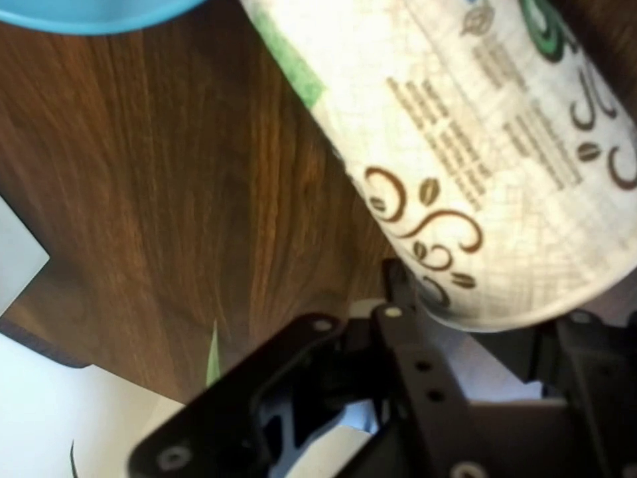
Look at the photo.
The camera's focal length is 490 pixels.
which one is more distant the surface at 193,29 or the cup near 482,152 The surface at 193,29
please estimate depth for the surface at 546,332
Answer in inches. 4.7 in
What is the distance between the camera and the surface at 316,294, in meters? 0.311 m
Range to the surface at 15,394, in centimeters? 147.6 cm
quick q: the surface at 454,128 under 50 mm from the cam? No
